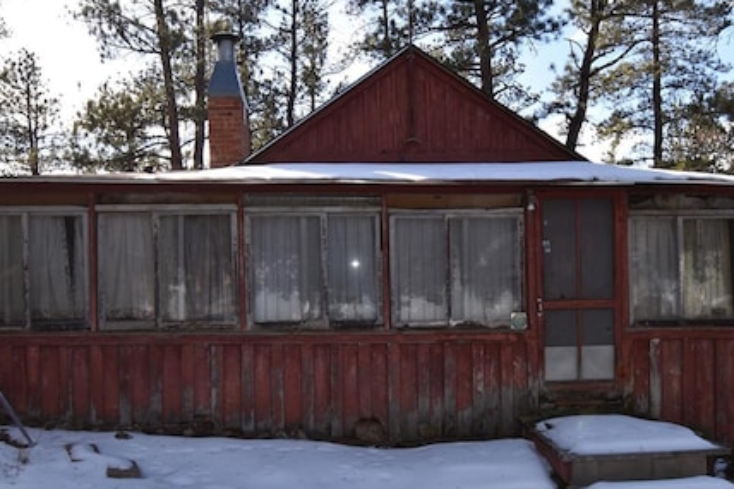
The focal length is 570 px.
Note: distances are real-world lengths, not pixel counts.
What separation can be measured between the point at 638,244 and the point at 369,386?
3473mm

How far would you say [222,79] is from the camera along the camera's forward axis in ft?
33.4

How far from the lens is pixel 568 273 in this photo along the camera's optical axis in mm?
6350

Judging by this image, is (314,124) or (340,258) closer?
(340,258)

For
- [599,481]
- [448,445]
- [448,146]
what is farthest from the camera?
[448,146]

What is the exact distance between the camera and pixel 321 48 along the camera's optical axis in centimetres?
1735

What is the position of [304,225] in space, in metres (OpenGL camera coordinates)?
(-0.69, 0.20, -6.45)

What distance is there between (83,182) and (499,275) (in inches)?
178

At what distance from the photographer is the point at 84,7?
15.0 m

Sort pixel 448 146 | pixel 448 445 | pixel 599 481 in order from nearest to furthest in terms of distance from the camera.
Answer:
1. pixel 599 481
2. pixel 448 445
3. pixel 448 146

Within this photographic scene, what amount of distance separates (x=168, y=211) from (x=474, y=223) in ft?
11.1

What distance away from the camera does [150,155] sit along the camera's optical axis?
55.5 ft

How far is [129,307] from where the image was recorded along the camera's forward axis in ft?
20.8

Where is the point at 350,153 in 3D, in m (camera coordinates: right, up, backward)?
(-0.23, 1.37, -8.71)

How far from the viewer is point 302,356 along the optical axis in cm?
627

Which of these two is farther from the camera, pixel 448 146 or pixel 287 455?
pixel 448 146

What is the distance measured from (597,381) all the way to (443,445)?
1895 mm

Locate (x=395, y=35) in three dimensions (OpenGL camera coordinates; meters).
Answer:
(0.78, 5.51, -15.26)

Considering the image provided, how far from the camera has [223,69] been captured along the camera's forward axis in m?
10.3

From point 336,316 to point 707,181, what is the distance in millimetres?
4303

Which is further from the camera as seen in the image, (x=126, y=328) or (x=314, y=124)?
(x=314, y=124)

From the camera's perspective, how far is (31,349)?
621cm

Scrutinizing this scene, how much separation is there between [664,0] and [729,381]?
7.95 m
